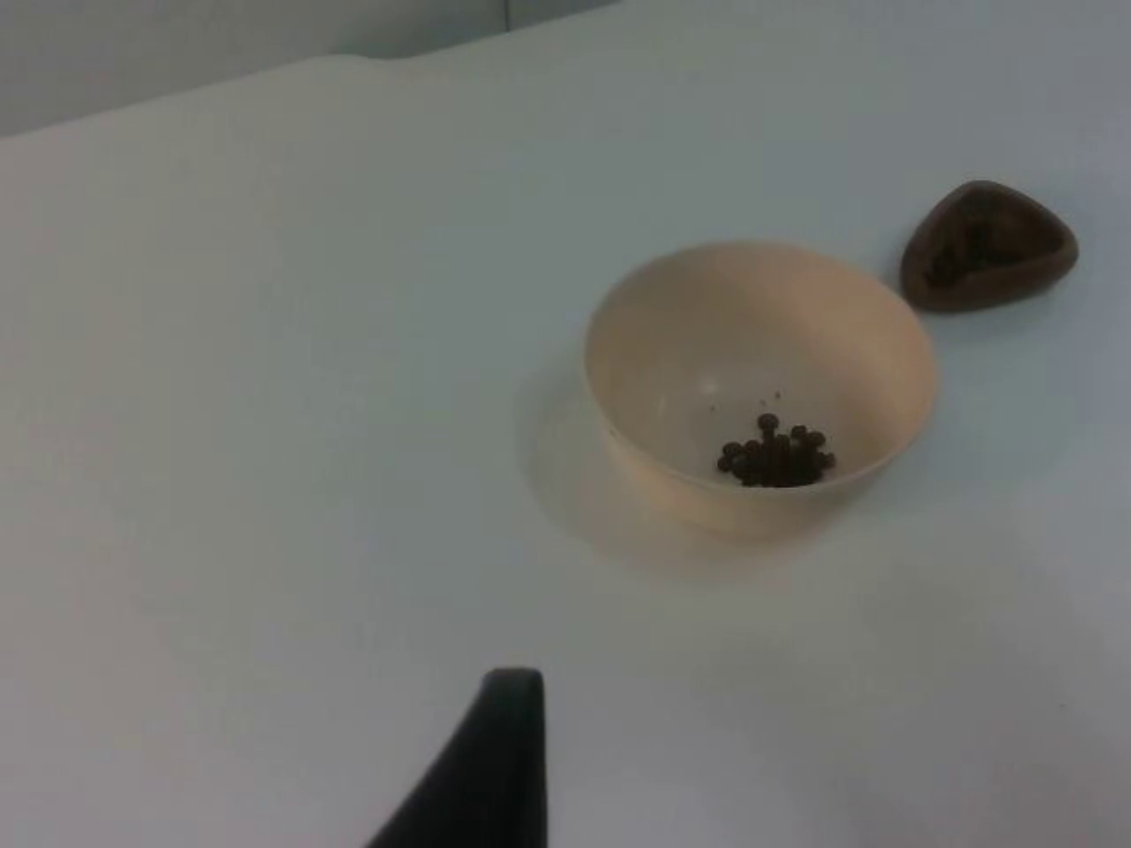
Query: how wide the bowl near 716,336 is?
Options: 312 mm | 143 mm
Result: 143 mm
